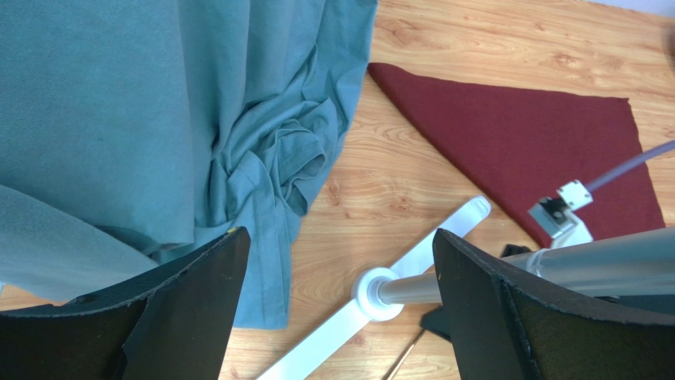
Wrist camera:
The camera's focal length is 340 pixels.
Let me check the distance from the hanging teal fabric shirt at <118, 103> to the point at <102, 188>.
Approx. 53 millimeters
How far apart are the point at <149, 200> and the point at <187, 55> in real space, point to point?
Approx. 104 millimeters
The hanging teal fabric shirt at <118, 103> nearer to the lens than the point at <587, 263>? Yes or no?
No
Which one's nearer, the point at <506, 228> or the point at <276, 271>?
The point at <276, 271>
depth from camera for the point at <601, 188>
Approx. 524 millimeters
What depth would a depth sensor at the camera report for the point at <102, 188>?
Approx. 190 millimeters
